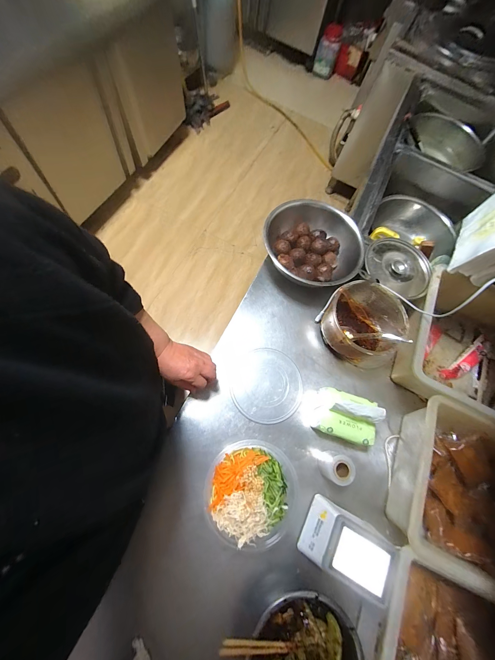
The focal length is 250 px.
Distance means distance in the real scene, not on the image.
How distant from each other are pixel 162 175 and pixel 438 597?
7.774 ft

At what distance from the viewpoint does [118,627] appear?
42.9 cm

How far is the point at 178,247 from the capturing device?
1.639 metres

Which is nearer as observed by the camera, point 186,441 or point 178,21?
point 186,441

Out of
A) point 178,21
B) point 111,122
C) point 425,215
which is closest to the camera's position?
point 425,215

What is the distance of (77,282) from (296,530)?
1.858 feet

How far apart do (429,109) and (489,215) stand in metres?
1.267

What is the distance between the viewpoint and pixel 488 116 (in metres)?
1.236

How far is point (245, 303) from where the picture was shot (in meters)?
0.646

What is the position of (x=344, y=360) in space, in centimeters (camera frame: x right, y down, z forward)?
(24.0, 7.5, 62.4)

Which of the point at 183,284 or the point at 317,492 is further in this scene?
the point at 183,284

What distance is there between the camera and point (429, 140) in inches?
52.17

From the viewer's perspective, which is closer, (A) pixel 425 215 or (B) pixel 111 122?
(A) pixel 425 215

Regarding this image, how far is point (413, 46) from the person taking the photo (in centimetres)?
125.1

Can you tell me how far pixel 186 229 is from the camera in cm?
171.1

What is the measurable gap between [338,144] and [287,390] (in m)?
2.377

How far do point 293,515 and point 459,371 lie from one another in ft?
1.778

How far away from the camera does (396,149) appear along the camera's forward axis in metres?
0.995

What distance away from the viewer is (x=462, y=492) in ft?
1.634

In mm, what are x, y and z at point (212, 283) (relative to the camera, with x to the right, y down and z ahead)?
(-217, -289, 1578)

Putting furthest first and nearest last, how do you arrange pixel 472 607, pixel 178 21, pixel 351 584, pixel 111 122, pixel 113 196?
pixel 178 21 → pixel 113 196 → pixel 111 122 → pixel 472 607 → pixel 351 584

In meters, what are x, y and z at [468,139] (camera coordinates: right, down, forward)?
(1.118, -0.968, 1.274)

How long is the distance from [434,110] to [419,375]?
1.575 meters
